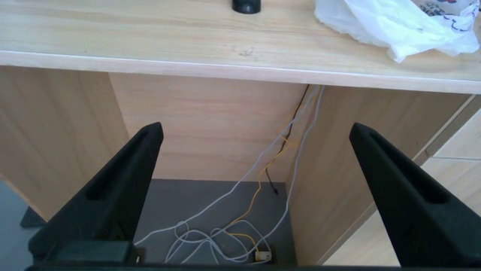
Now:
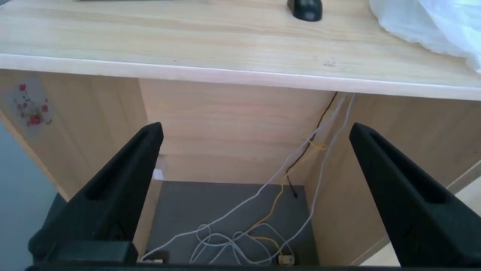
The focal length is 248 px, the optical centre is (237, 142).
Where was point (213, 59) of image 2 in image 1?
[131, 50]
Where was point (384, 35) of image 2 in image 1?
[317, 26]
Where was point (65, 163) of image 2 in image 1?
[17, 157]
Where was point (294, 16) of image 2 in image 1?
[233, 8]
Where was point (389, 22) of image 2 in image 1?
[322, 14]
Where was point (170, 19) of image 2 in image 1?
[103, 12]
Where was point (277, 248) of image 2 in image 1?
[254, 244]
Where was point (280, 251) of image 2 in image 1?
[256, 247]
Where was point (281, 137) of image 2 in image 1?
[256, 133]
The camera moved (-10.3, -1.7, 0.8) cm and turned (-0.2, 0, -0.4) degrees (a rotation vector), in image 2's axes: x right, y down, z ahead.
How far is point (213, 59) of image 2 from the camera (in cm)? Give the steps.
Match in image 1: (131, 50)
Lens distortion: small
With the camera's turn undone = (131, 50) rotated by (0.2, 0, 0.4) degrees = (132, 48)
Disparity in x = 132 - 213 = -81 px
Pixels from centre = 132 - 237 = -105 px
Depth = (focal length · move right - pixels from centre · move ahead) / disparity = (248 · (-10.3) - (-105) · 0.8) / (-81) = (-2554.4 - (-84)) / (-81) = -2470.4 / (-81) = 30.5 cm
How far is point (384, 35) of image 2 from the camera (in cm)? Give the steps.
Match in image 1: (317, 26)
Lens distortion: small
With the camera's turn undone = (317, 26) rotated by (0.2, 0, 0.4) degrees = (318, 26)
Disparity in x = 318 - 384 = -66 px
Pixels from centre = 318 - 237 = 81 px
Depth = (focal length · move right - pixels from centre · move ahead) / disparity = (248 · (-10.3) - 81 · 0.8) / (-66) = (-2554.4 - 64.8) / (-66) = -2619.2 / (-66) = 39.7 cm
